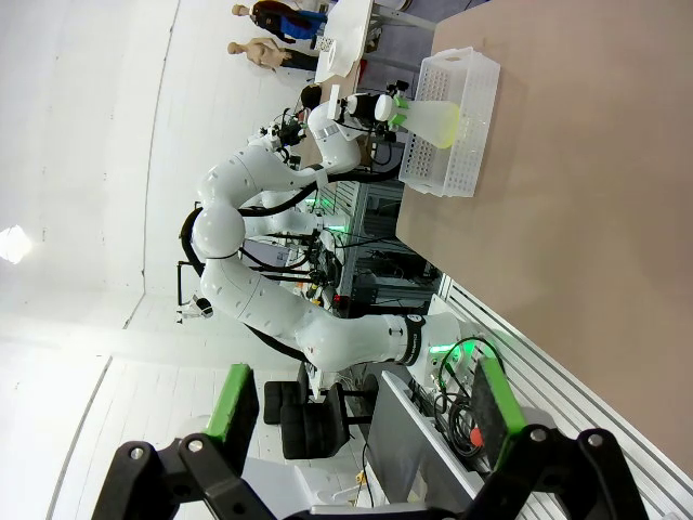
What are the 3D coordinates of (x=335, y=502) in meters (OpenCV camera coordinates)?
(-0.042, 0.767, 1.113)

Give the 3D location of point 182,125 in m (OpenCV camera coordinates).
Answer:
(-1.962, -1.666, 4.159)

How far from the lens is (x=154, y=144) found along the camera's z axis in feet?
13.502

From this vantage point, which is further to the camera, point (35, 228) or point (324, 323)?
point (35, 228)

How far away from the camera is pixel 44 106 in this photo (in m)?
3.453

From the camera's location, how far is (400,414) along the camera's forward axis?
3.508 ft

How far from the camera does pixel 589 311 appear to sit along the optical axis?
1.434 feet

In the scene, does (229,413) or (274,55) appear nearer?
(229,413)

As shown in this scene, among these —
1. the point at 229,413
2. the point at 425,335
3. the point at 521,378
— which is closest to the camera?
the point at 229,413

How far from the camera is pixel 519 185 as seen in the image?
591 millimetres

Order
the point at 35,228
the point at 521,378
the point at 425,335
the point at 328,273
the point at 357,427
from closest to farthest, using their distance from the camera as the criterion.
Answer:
the point at 521,378 < the point at 425,335 < the point at 328,273 < the point at 357,427 < the point at 35,228

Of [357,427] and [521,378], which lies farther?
[357,427]

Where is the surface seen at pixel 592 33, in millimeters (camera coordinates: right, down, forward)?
(356, -338, 417)

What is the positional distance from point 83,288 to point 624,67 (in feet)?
17.971

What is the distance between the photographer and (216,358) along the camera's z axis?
3.706 m

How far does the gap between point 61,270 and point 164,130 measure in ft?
7.385

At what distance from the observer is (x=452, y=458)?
81.8 cm

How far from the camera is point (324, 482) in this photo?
1.259 metres

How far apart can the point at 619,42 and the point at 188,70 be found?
15.339ft

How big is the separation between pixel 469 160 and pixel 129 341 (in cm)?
395.8

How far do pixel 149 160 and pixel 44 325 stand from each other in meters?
2.291

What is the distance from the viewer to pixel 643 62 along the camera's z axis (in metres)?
0.343

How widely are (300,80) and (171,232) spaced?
245.8 centimetres
